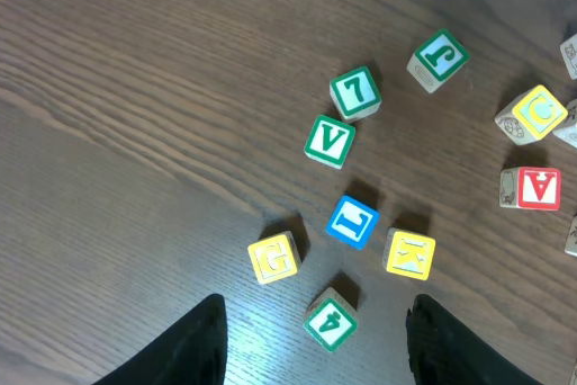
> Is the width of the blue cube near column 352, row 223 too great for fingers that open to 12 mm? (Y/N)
Y
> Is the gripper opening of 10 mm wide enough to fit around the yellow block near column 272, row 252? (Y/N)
N
